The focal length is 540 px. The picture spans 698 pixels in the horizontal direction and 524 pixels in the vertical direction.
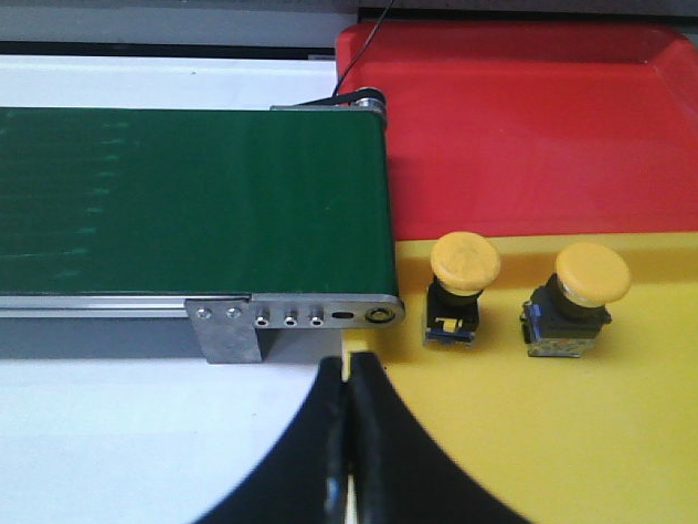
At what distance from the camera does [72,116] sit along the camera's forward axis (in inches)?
14.02

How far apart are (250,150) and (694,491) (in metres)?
0.315

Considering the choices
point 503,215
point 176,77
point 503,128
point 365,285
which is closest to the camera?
point 365,285

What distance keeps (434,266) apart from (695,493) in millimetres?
182

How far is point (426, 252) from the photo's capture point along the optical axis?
1.145 ft

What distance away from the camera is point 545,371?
33.3 cm

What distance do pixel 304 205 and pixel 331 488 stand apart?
0.845 ft

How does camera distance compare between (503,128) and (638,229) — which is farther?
(503,128)

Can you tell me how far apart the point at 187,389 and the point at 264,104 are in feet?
0.886

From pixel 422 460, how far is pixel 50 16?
558mm

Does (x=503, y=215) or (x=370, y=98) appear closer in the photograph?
(x=370, y=98)

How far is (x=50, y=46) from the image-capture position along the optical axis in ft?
1.684

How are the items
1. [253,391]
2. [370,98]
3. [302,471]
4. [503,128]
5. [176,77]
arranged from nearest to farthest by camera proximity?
[302,471], [253,391], [370,98], [503,128], [176,77]

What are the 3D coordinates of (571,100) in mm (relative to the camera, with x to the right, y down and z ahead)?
(200, -146, 492)

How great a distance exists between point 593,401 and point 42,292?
30.8 centimetres

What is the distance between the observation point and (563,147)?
0.454 meters

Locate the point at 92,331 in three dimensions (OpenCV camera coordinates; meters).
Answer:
(-0.161, 0.043, 0.344)

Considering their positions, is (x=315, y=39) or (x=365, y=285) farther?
(x=315, y=39)

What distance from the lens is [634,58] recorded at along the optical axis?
1.688ft

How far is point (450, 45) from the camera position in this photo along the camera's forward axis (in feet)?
1.646

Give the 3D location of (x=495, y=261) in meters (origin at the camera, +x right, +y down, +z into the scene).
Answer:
(0.077, 0.000, 0.289)

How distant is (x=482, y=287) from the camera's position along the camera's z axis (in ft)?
0.926

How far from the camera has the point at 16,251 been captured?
29.2 cm
